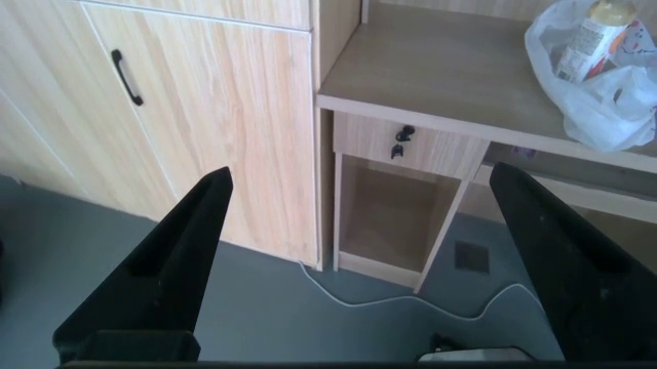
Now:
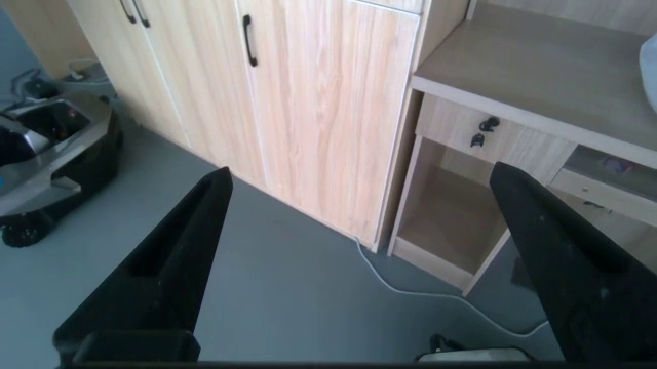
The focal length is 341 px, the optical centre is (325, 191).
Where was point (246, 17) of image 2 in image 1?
[116, 53]
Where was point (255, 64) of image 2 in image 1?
[140, 102]
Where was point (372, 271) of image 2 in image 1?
[322, 291]
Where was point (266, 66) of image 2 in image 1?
[154, 103]
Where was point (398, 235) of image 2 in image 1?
[340, 249]
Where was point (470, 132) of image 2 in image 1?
[388, 144]
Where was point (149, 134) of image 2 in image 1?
[36, 192]
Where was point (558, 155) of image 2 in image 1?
[475, 153]
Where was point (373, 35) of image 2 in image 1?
[265, 58]
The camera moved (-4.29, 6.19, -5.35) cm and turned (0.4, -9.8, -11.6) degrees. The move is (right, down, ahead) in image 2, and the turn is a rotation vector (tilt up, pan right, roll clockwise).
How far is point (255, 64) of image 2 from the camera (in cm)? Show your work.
In image 1: (140, 102)
Lens distortion: small
Without the rotation = (140, 102) rotated by (-0.4, 9.8, 11.6) degrees = (229, 83)
Shift in x = 229 - 255 = -26 px
Pixels from centre = 229 - 325 = -96 px
Depth = (focal length * move right - pixels from centre * move ahead) / shift = (341 * (-4.29) - (-96) * (-5.35)) / (-26) = (-1462.89 - 513.6) / (-26) = -1976.49 / (-26) = 76.0 cm
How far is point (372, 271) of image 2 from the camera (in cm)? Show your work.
In image 1: (322, 291)
Lens distortion: small
Without the rotation = (322, 291) rotated by (-0.4, 9.8, 11.6) degrees = (360, 298)
Shift in y = 298 - 271 = 27 px
Pixels from centre = 298 - 191 = 107 px
Depth = (focal length * move down - pixels from centre * move ahead) / shift = (341 * 6.19 - 107 * (-5.35)) / 27 = (2110.79 - (-572.45)) / 27 = 2683.24 / 27 = 99.4 cm
